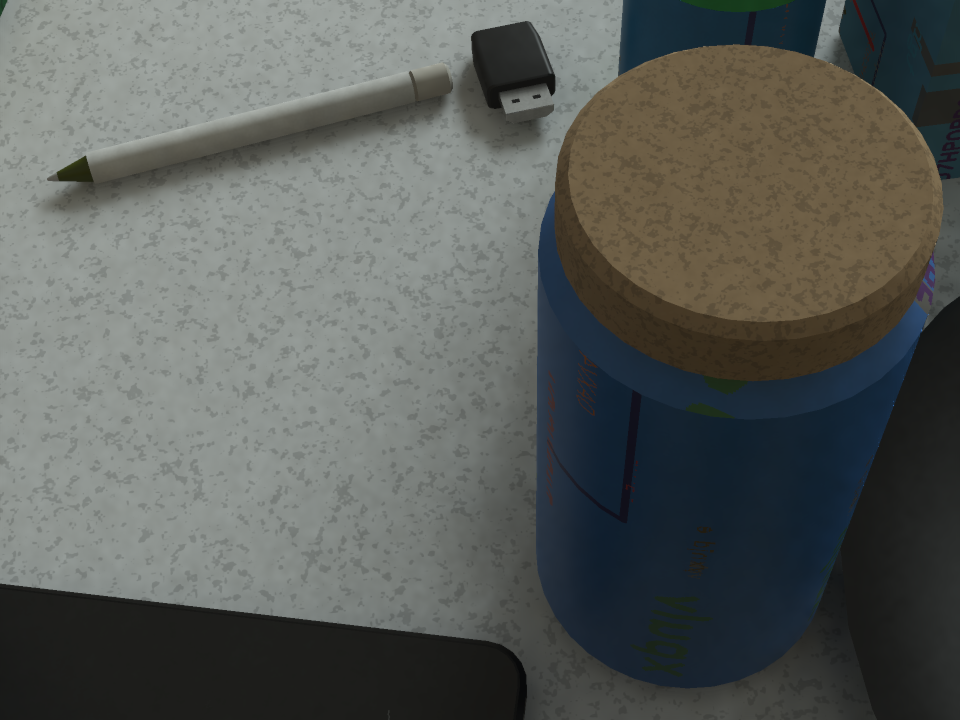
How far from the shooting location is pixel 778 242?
23.3 cm

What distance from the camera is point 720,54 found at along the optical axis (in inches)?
10.05

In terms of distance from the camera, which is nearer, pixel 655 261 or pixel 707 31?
pixel 655 261

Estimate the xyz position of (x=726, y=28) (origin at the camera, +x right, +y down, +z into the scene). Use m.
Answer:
(0.060, -0.081, 0.370)

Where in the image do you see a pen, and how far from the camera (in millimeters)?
(258,125), 426 millimeters

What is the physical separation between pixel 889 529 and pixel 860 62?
0.154m

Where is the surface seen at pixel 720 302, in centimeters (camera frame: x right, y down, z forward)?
(3.6, -0.9, 22.7)

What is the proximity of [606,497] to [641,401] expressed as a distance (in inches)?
1.48

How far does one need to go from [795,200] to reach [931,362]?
0.471ft

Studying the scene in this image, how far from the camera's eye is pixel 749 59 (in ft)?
0.834

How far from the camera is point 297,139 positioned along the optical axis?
0.433 metres

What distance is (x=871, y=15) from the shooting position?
41.9 centimetres

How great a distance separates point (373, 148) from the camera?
0.430 m

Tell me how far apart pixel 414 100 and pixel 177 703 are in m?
0.188

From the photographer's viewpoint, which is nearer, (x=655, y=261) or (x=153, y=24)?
(x=655, y=261)

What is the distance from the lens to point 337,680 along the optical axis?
0.334 metres

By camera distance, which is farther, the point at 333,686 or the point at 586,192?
the point at 333,686

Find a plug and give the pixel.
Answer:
[514, 71]

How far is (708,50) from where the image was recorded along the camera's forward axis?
256 mm
